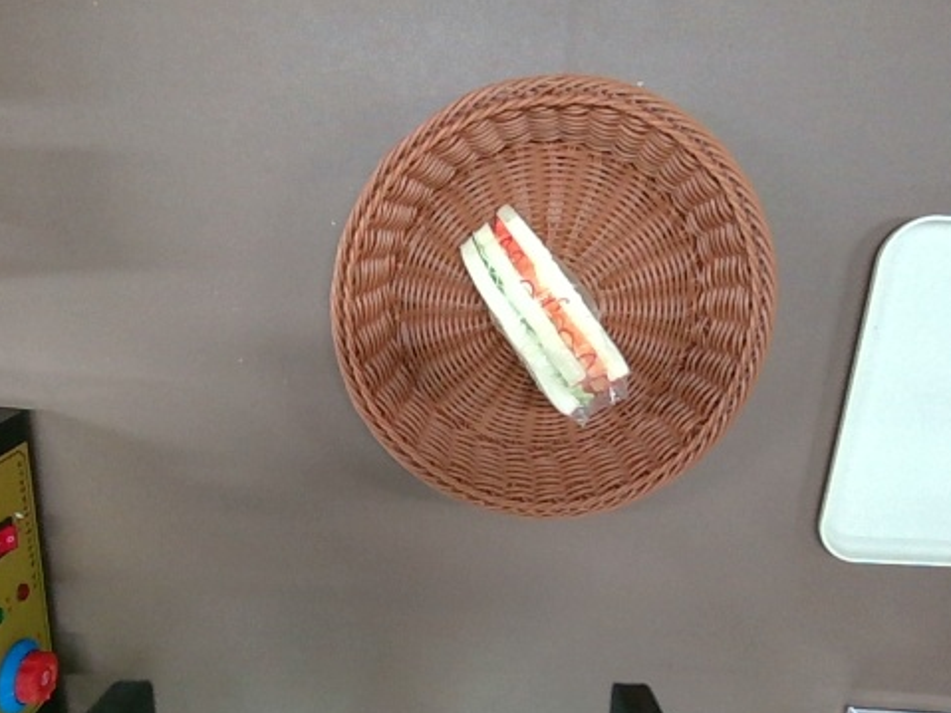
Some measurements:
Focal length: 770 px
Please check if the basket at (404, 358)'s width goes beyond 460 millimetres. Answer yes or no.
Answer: no
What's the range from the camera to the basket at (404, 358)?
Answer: 56.8 centimetres
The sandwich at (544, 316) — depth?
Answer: 47.6 centimetres
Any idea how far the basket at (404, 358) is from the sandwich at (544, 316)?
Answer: 13.1 centimetres
